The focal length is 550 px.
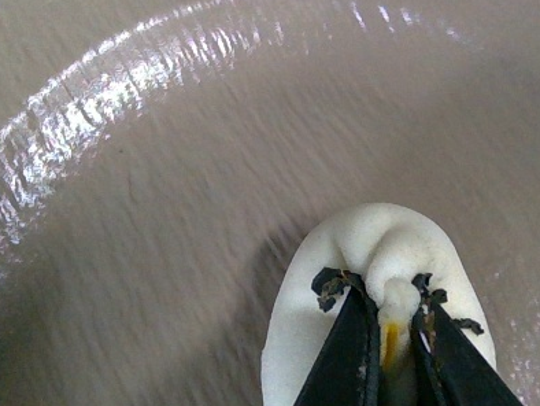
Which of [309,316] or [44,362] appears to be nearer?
[309,316]

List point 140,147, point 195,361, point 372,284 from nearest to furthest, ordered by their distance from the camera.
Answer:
point 372,284, point 195,361, point 140,147

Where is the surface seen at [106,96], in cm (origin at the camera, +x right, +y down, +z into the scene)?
(-4.3, -2.8, 15.0)

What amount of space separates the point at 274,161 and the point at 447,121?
0.048 m

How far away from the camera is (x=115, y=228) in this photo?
0.462ft

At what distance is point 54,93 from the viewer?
14.6 centimetres

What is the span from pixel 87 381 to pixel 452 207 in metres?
0.095

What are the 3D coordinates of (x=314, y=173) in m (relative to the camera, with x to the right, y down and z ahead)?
(0.012, -0.008, 0.145)

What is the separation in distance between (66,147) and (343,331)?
0.095 meters

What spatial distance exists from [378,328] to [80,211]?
3.50 inches

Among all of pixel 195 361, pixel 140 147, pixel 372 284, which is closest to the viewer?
pixel 372 284

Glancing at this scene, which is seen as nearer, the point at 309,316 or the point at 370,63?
the point at 309,316

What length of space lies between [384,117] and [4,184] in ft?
0.320

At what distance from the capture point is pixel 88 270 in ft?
0.448

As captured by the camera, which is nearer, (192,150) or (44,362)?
(44,362)

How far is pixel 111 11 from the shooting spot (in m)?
0.151

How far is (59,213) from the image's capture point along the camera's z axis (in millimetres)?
141

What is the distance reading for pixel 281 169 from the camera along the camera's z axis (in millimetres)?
146

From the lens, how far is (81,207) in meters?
0.142

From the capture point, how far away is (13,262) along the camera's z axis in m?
0.135

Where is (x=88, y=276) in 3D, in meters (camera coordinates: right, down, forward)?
(-0.043, 0.017, 0.136)

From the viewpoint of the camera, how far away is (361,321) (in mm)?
83

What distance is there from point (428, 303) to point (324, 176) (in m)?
0.065
